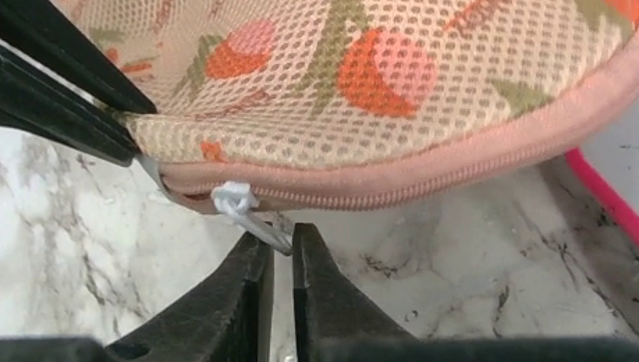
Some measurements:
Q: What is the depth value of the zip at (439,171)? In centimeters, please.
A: 12.2 cm.
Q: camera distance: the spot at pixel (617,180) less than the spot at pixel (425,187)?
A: Nope.
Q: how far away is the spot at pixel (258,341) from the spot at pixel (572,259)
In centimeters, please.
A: 17.6 cm.
